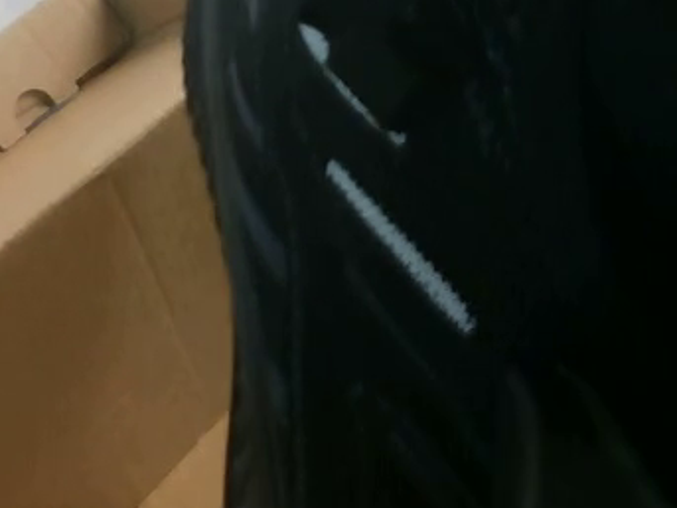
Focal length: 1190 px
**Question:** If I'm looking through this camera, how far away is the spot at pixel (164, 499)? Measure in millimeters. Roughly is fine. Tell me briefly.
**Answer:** The spot at pixel (164, 499) sits about 383mm away.

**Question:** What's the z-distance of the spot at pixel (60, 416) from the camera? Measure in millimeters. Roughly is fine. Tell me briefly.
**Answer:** It's about 338mm away.

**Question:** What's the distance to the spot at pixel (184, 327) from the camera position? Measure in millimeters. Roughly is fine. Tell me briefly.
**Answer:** Around 368mm.

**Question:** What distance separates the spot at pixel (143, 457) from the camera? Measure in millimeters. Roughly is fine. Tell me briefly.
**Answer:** The camera is 374mm from the spot at pixel (143, 457).

